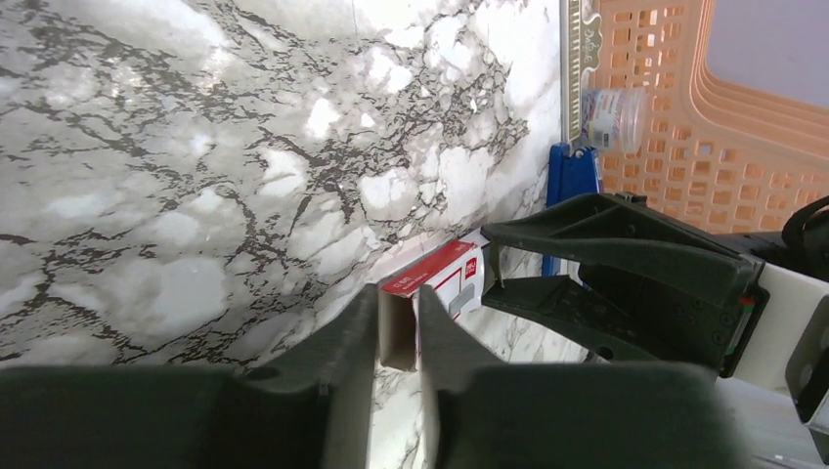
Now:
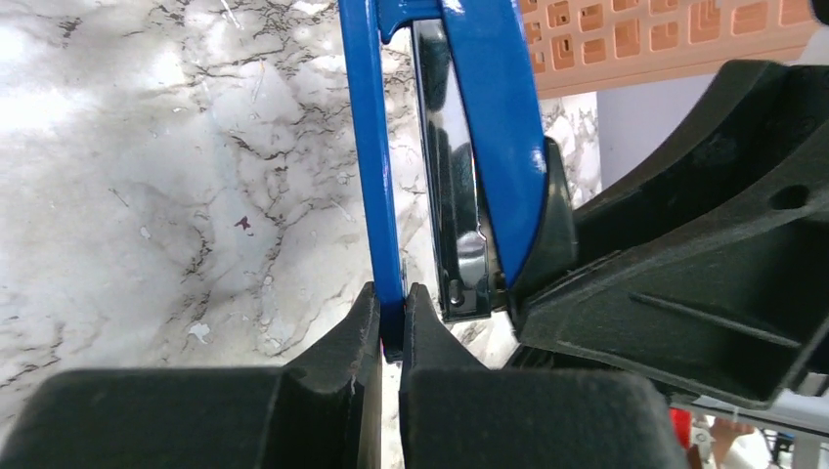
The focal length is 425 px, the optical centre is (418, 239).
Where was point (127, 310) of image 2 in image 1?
hidden
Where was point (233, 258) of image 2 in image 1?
hidden
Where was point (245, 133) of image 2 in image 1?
hidden
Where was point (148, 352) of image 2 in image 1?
hidden
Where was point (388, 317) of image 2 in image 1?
on the gripper
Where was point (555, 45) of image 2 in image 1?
hidden
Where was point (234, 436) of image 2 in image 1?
on the gripper
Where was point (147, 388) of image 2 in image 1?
on the gripper
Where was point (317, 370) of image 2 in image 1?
on the gripper
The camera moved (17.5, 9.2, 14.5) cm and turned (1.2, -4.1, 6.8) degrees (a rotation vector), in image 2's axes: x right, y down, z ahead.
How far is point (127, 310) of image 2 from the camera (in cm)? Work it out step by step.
In image 1: hidden, so can't triangulate
Depth ≈ 14.6 cm
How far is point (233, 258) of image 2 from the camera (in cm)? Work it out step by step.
In image 1: hidden, so can't triangulate
Depth ≈ 17.8 cm
